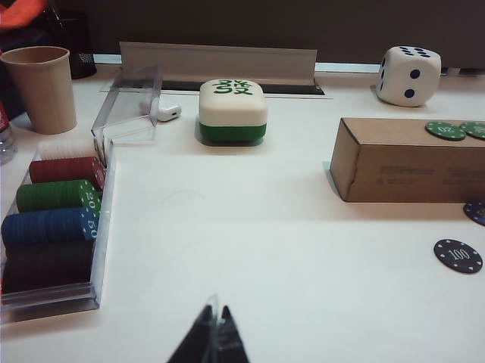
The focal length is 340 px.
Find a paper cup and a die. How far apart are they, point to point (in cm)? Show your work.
Paper cup: at (40, 86), depth ~ 40.8 cm
Die: at (408, 74), depth ~ 56.2 cm
Gap across the image ~ 51.0 cm
Depth gap = 56.2 - 40.8 = 15.4 cm
Total distance = sqrt(gap across the image**2 + depth gap**2) = sqrt(51.0**2 + 15.4**2) = 53.3 cm
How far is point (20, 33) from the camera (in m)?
0.489
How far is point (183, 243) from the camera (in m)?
0.300
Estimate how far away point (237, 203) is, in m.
0.349
